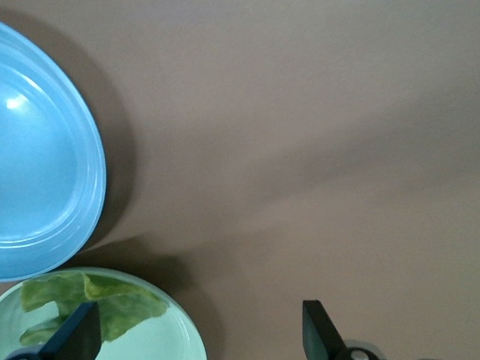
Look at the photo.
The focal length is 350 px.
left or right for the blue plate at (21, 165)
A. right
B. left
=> B. left
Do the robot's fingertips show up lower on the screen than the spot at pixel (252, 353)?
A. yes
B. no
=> B. no
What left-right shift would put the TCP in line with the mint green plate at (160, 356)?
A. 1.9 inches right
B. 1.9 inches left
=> B. 1.9 inches left
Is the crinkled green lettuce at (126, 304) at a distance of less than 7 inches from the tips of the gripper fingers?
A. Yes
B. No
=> A. Yes
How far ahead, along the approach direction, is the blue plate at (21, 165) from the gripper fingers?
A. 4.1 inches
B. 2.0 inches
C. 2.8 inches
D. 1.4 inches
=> A. 4.1 inches
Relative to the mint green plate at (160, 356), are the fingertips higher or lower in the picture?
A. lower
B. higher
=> B. higher
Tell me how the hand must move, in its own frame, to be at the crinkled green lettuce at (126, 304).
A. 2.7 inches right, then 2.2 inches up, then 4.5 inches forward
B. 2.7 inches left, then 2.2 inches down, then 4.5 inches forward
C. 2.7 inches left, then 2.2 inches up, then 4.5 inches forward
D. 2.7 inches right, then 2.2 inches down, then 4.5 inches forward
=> B. 2.7 inches left, then 2.2 inches down, then 4.5 inches forward
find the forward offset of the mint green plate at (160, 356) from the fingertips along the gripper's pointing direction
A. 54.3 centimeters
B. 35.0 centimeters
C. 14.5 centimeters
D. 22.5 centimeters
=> C. 14.5 centimeters
